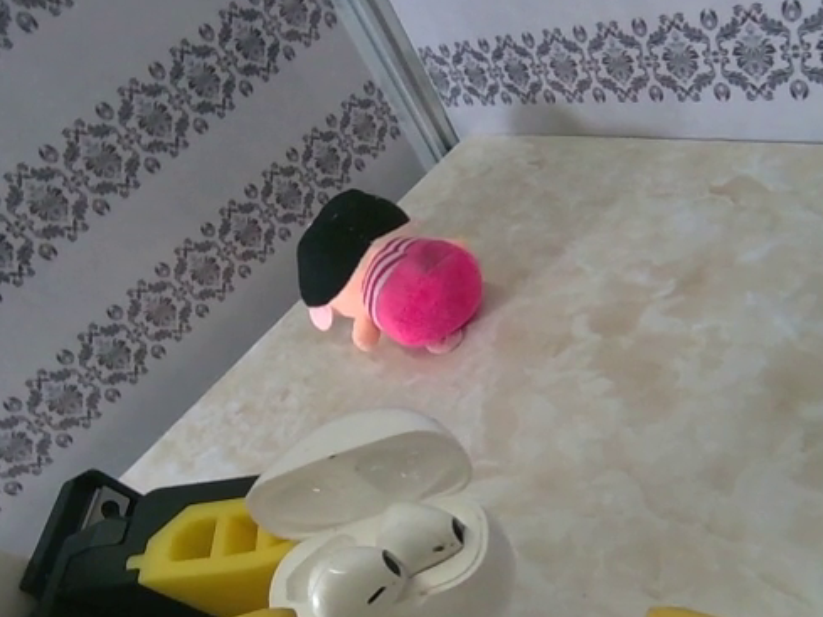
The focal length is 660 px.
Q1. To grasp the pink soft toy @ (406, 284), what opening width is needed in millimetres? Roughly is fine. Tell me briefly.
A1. Best guess: 97 millimetres.

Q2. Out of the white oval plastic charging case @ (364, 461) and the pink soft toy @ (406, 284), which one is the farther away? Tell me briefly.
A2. It's the pink soft toy.

